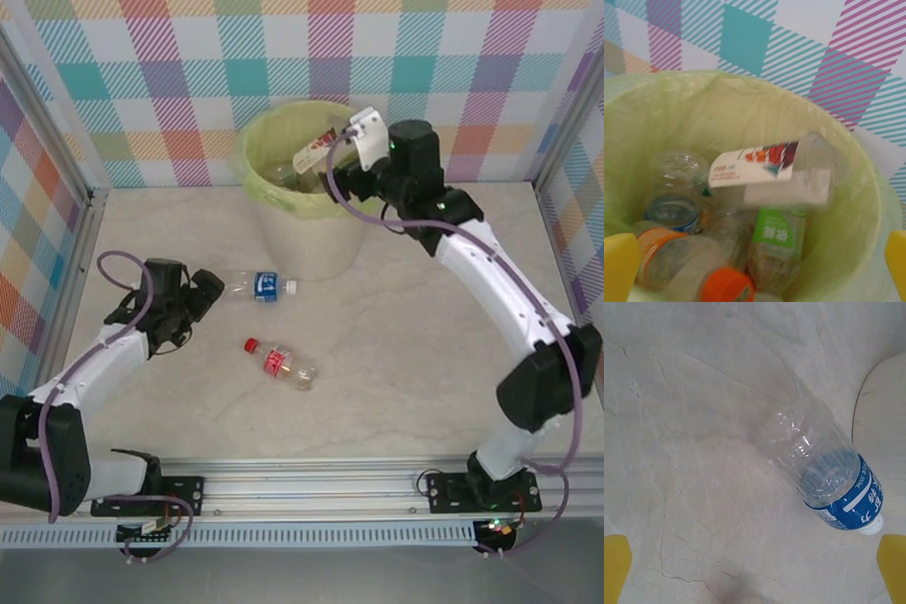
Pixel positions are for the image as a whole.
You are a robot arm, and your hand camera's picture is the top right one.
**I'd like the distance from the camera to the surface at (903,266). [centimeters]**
8.3 centimeters

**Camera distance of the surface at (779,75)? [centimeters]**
39.6 centimeters

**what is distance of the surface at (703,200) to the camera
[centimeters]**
31.5 centimeters

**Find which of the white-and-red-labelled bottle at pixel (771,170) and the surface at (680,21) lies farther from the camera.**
the surface at (680,21)

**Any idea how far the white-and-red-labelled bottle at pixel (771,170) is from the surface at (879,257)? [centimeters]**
10.5 centimeters

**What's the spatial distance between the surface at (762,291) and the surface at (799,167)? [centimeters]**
15.2 centimeters

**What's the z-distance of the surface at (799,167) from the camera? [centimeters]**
20.9 centimeters

